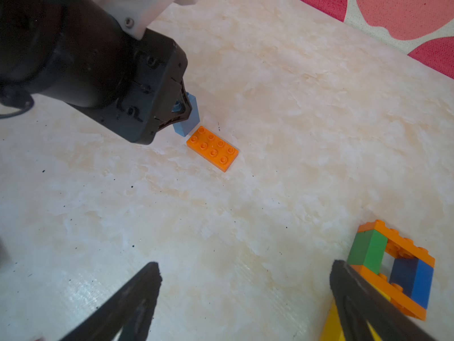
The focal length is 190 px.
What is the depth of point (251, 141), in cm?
27.4
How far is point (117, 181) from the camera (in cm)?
23.5
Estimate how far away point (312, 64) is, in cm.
35.1
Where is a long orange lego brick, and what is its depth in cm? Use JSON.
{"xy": [400, 246], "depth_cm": 20.3}
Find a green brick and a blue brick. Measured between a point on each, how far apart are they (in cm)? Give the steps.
Green brick: pixel (368, 247), depth ~ 19.9 cm
Blue brick: pixel (411, 275), depth ~ 19.4 cm
Difference across the image ~ 4.8 cm
Depth difference = 19.9 - 19.4 = 0.5 cm
Total distance = sqrt(difference across the image**2 + depth difference**2) = sqrt(4.8**2 + 0.5**2) = 4.8 cm
